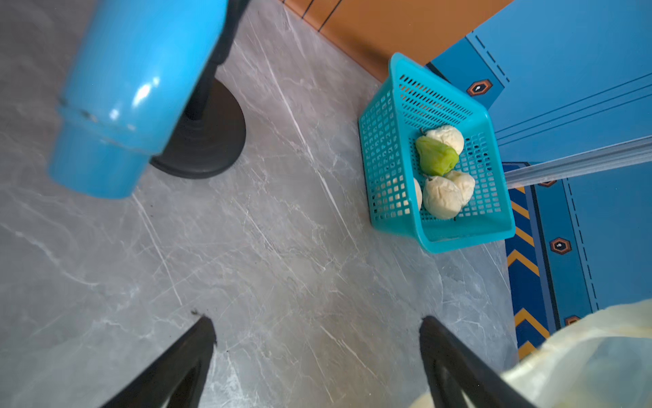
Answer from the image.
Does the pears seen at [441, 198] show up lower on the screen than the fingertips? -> No.
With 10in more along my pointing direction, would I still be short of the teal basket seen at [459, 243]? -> no
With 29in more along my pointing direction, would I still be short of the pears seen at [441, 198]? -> no
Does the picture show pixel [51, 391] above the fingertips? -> No.
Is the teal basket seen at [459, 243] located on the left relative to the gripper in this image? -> no
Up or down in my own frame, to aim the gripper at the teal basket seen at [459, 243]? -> Shift down.
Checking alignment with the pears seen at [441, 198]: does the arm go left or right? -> Right, as far as I can tell.
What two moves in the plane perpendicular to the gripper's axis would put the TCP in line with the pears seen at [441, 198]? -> It's 9.1in right and 4.1in down in the gripper's frame.
